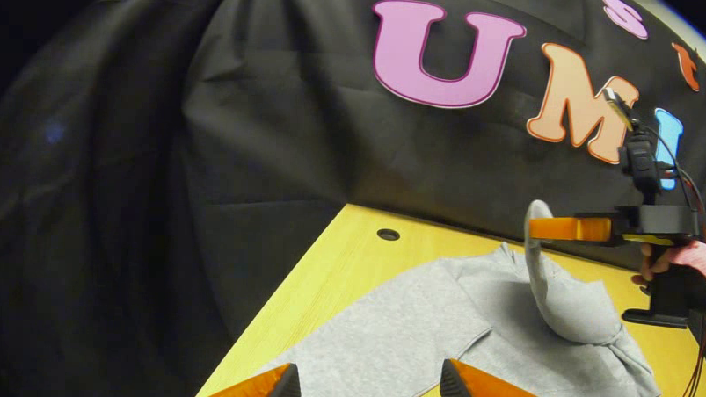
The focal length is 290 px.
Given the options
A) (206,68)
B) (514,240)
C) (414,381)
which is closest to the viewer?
(414,381)

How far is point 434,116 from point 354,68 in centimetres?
21.5

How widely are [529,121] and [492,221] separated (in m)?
0.302

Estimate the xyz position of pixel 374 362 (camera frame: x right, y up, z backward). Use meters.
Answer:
(0.022, -0.216, -0.277)

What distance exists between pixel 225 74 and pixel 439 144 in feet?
1.688

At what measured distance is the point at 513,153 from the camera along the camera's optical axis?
0.565 m

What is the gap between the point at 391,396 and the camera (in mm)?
226

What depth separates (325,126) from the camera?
2.125ft

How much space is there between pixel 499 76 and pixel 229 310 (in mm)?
989

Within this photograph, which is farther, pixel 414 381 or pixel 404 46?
pixel 404 46

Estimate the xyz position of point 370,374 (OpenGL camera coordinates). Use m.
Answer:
(0.017, -0.223, -0.258)

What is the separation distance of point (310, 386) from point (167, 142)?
0.572 metres

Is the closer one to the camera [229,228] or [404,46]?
[404,46]

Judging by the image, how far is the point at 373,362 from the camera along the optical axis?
0.908 ft

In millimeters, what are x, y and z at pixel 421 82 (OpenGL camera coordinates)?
(139, 293, -554)

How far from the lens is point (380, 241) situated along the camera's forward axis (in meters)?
0.579

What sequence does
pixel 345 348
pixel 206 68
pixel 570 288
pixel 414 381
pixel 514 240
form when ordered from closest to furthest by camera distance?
pixel 414 381 → pixel 345 348 → pixel 570 288 → pixel 206 68 → pixel 514 240

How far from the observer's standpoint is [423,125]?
0.599m

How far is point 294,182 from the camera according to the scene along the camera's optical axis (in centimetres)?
68.4

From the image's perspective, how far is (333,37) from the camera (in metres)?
0.541

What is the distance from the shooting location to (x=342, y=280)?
441mm

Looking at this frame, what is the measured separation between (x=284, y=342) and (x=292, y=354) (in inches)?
0.99

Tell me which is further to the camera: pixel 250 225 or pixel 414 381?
pixel 250 225
